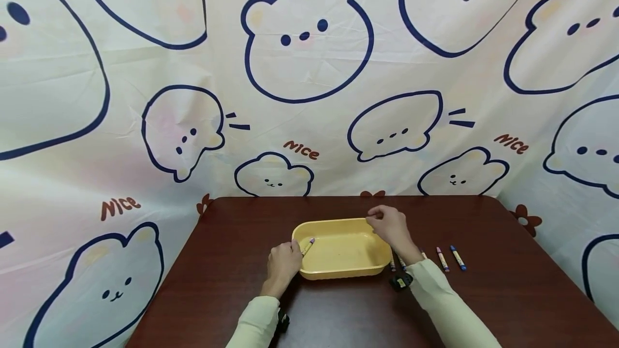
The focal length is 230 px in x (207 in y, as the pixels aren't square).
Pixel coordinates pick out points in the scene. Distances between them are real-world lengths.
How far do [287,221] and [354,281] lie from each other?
0.301 m

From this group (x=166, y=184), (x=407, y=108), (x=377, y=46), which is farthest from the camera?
(x=407, y=108)

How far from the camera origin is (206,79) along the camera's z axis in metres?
0.573

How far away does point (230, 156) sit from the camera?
710mm

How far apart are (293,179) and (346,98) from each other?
0.325 metres

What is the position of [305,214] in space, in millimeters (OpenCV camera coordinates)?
(-34, 152, 795)

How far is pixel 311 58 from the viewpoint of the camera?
0.506 metres

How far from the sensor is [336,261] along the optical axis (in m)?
0.605

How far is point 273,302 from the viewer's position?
43.3 centimetres

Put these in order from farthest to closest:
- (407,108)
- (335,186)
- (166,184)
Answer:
1. (335,186)
2. (407,108)
3. (166,184)

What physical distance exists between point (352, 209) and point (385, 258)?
0.212 metres

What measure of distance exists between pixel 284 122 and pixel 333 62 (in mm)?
198

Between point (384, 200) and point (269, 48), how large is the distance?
0.622 m

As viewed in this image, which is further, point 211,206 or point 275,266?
point 211,206

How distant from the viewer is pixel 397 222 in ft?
1.564

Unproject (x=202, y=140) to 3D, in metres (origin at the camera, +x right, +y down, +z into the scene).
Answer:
(-0.323, -0.108, 0.663)

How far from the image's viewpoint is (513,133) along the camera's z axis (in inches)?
25.26

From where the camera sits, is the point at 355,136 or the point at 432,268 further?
the point at 355,136

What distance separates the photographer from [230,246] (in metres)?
0.655

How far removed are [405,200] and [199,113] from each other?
0.717 metres

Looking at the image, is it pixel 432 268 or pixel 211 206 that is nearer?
pixel 432 268

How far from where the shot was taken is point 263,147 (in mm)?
667

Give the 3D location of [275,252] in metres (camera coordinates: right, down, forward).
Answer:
(-0.091, 0.199, 0.533)
